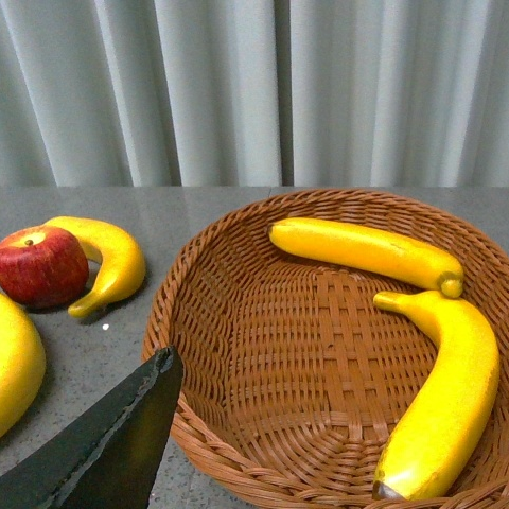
The horizontal offset in the image from the tool tip to the largest apple is 226 millimetres left.
In the photo, the banana seen at <400, 257> is found to the right of the gripper.
Counting only the direction the gripper points, the basket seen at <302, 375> is ahead of the jaw tips by 137 millimetres.
The left-right offset of the basket with respect to the end effector is 10 millimetres left.
